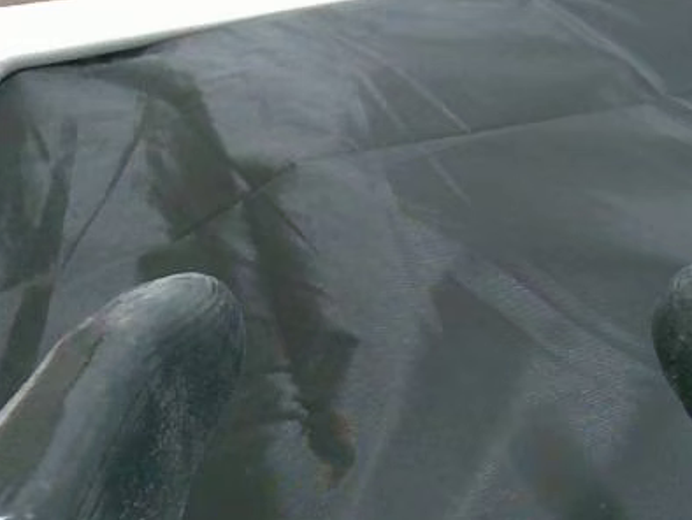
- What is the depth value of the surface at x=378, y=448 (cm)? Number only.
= 19.6
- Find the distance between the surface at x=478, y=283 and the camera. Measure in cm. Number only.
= 24.8
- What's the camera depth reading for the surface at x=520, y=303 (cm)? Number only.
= 23.7
